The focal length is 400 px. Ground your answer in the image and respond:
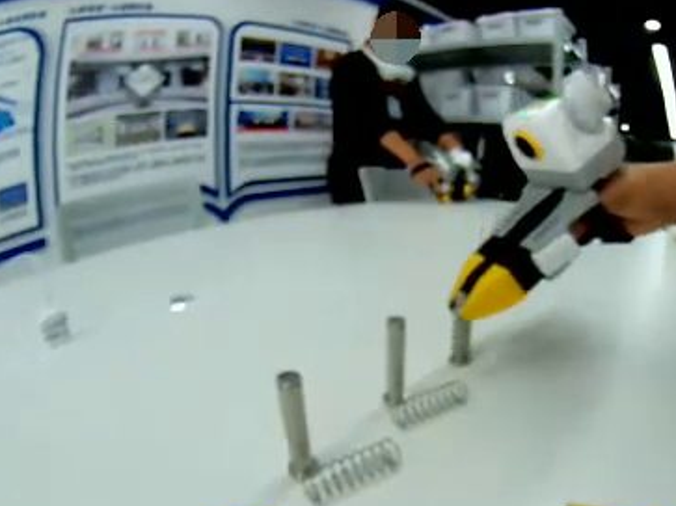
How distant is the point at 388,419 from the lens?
0.743 ft

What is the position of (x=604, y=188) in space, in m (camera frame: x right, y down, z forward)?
(0.183, -0.055, 0.233)

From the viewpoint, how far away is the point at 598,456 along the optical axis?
0.545 ft

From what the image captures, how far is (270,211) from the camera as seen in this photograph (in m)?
2.501

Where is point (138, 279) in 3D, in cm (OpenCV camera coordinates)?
(-32.6, 2.9, 58.7)

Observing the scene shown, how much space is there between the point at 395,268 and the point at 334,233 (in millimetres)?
315

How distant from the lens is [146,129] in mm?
1891

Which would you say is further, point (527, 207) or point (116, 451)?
point (527, 207)

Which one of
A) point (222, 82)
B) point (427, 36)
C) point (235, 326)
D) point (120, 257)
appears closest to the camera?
point (235, 326)

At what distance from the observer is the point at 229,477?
0.182m

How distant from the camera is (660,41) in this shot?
2.789m

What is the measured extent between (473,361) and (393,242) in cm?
46.1

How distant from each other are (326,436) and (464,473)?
0.274 feet

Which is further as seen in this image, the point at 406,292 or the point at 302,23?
the point at 302,23

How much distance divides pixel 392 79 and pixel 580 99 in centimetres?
138.4

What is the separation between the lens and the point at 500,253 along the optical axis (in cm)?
28.4

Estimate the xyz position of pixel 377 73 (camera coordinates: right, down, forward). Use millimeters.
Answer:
(119, -696, 1410)

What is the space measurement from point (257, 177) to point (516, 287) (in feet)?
7.544

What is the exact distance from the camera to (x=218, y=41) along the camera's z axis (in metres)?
2.042

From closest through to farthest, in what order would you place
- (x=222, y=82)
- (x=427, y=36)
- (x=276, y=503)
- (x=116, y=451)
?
(x=276, y=503) < (x=116, y=451) < (x=222, y=82) < (x=427, y=36)

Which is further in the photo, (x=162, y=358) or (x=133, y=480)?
(x=162, y=358)

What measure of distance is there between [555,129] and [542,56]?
2717 millimetres

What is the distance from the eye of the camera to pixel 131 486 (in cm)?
17.1
